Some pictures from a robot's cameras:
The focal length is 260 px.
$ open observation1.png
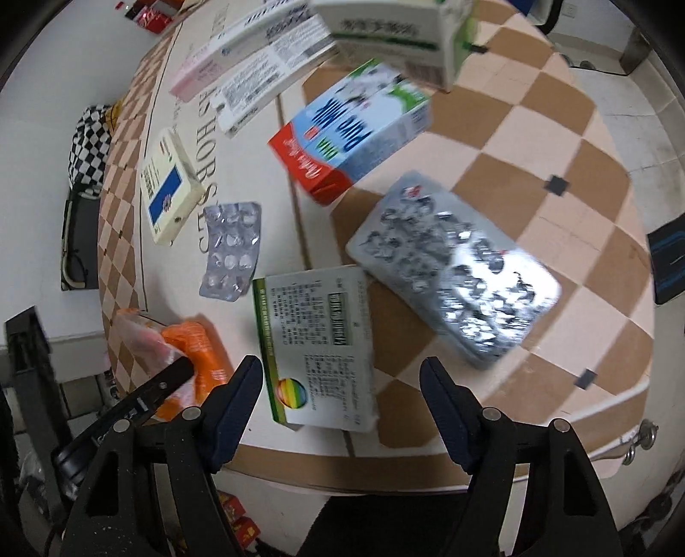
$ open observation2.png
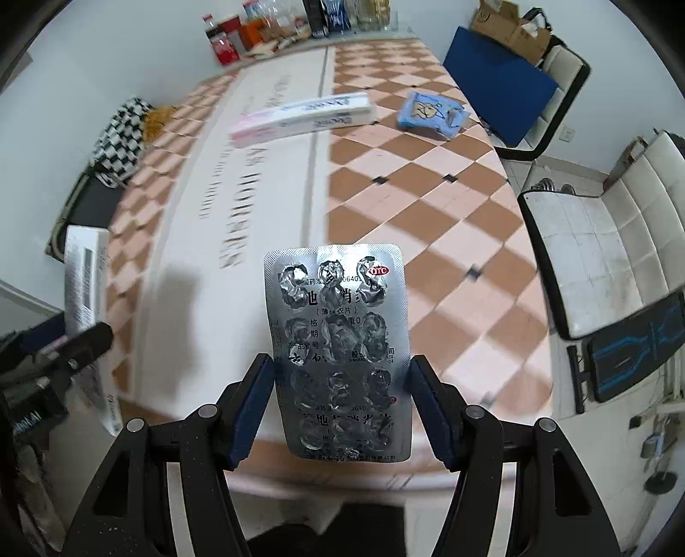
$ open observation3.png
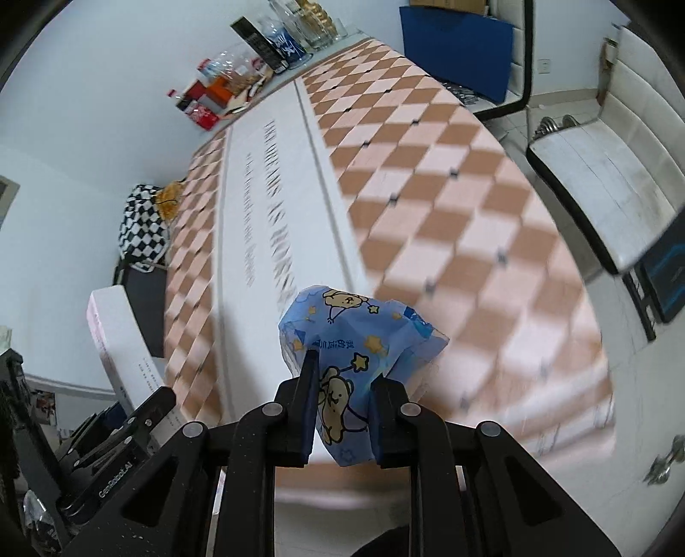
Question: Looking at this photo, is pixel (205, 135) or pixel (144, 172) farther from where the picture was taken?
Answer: Pixel (144, 172) is farther.

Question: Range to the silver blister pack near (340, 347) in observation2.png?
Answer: Approximately 0.110 m.

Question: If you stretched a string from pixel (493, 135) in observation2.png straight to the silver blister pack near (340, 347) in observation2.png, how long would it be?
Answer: About 0.967 m.

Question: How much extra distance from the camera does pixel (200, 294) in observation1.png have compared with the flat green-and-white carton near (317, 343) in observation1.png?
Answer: by 0.065 m

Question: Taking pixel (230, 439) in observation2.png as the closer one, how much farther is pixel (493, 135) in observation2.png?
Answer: Around 0.622 m, I think.

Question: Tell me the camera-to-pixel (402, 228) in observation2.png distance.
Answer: That's 0.266 m.

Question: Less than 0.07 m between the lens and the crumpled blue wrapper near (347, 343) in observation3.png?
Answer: No.

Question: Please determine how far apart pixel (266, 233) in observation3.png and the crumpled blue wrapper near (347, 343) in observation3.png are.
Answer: approx 0.336 m

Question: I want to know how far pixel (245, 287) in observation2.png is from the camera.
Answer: Looks like 0.274 m.

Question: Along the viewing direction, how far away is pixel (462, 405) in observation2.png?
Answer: Somewhere near 0.077 m.

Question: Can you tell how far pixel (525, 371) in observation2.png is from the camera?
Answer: The camera is 0.196 m from pixel (525, 371) in observation2.png.

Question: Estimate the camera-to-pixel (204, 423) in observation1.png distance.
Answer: 0.067 m or so.

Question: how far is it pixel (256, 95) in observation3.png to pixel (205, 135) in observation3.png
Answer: Straight line: 0.253 m.

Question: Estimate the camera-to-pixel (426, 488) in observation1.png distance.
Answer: Somewhere near 0.147 m.

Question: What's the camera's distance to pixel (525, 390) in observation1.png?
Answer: The camera is 0.123 m from pixel (525, 390) in observation1.png.

